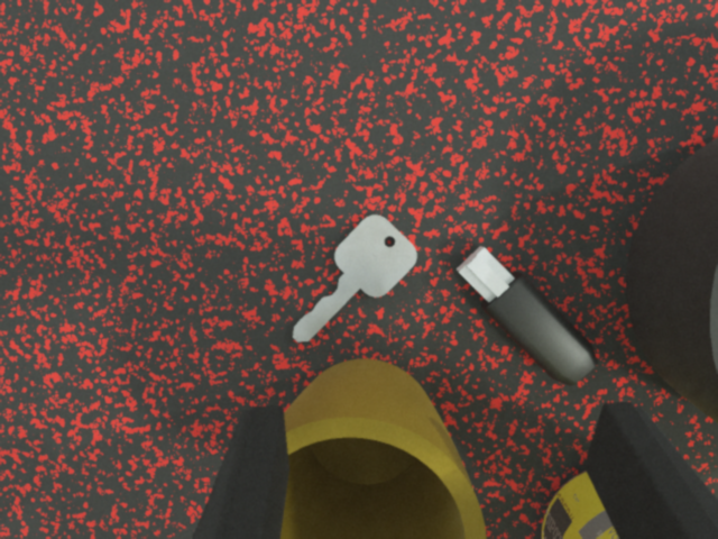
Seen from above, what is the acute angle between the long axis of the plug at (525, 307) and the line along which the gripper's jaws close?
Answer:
~45°
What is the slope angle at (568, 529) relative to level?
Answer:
~90°
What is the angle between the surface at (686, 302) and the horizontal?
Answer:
~87°
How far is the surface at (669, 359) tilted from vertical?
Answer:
~3°
